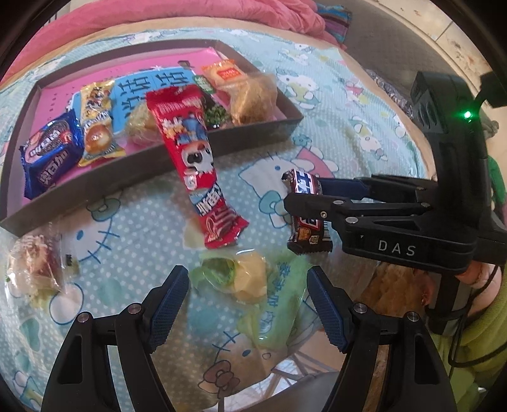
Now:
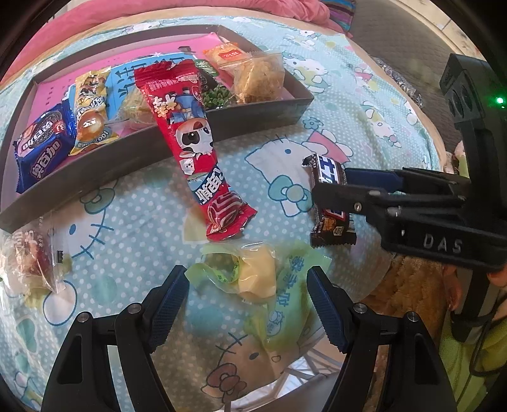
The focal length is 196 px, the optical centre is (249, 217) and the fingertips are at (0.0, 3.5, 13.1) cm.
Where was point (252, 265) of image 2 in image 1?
[246, 267]
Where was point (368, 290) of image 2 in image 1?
[352, 295]
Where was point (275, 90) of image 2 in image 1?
[268, 110]
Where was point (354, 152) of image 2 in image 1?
[339, 167]
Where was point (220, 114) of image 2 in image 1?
[218, 135]
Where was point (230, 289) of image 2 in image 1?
[226, 289]
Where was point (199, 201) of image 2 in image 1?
[199, 212]
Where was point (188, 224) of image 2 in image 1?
[188, 233]
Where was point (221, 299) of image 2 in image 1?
[217, 300]
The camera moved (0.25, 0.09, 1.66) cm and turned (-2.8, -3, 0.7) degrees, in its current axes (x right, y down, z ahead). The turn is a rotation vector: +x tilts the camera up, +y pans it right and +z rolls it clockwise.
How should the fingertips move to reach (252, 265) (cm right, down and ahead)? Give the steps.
Same point in image 1: (246, 267)
Lens distortion: small
Without the rotation = (246, 267) rotated by (2.8, 3, -0.7) degrees = (257, 257)
Disparity in y = 257 - 265 = -8 px, too small to triangulate
Estimated depth ≈ 10.1 cm
Right of the camera = (x - centre x) × depth / focal length = (252 - 249) × 10.1 / 196 = 0.2 cm
Down from the camera = (y - centre y) × depth / focal length = (265 - 217) × 10.1 / 196 = 2.5 cm
From the fingertips = (right, down, depth) - fingertips = (0.2, 2.5, 10.1) - (0.0, 3.5, 13.1) = (0.2, -1.0, -3.0) cm
Between the fingers? maybe
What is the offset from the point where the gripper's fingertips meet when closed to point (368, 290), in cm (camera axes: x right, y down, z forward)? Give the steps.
Same point in image 1: (352, 295)
Lens distortion: too large to triangulate
Estimated depth ≈ 16.9 cm
Right of the camera ≈ 12.6 cm
Down from the camera ≈ 7.8 cm
From the fingertips = (right, down, depth) - fingertips = (12.6, 7.8, 16.9) - (0.0, 3.5, 13.1) = (12.6, 4.3, 3.8) cm
Between the fingers? no
